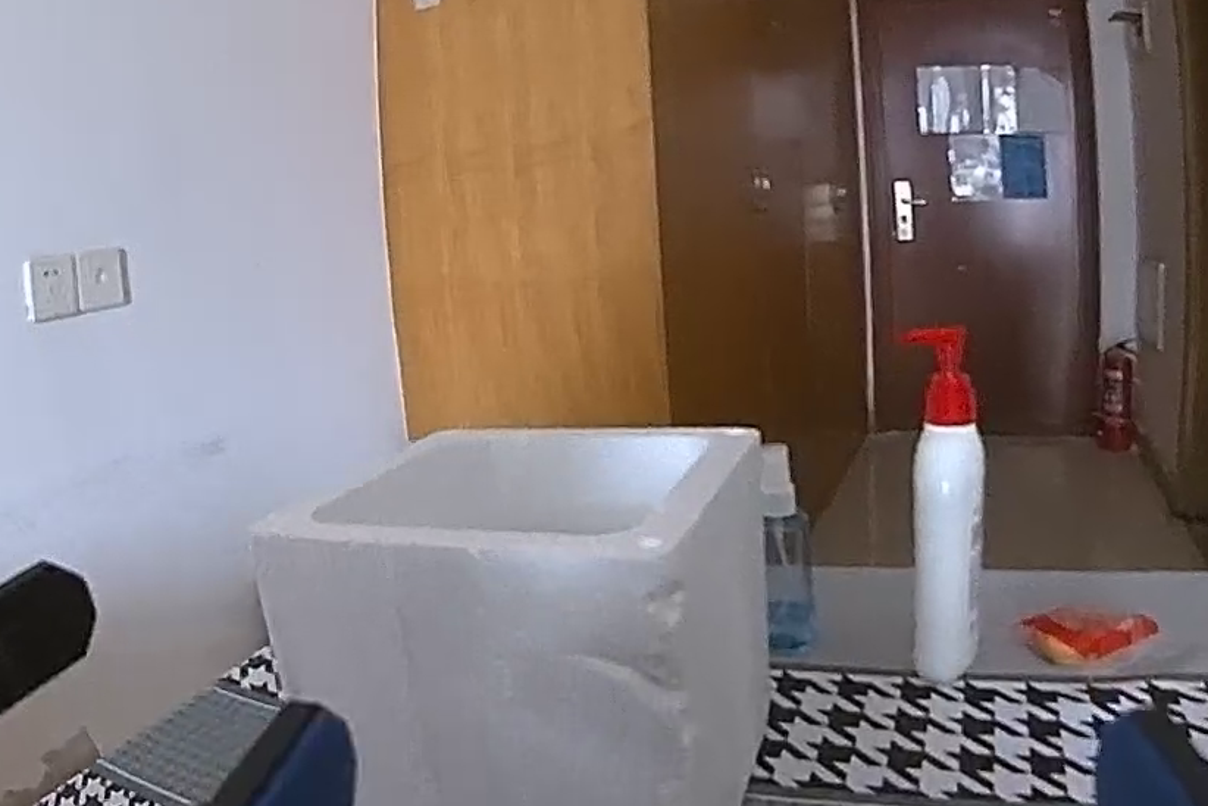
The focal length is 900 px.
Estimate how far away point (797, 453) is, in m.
2.634
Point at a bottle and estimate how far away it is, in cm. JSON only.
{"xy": [945, 483], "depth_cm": 47.0}
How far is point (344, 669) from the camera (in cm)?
32.1
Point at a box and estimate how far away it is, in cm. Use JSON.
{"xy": [529, 617], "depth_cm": 29.6}
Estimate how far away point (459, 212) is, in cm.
163.3
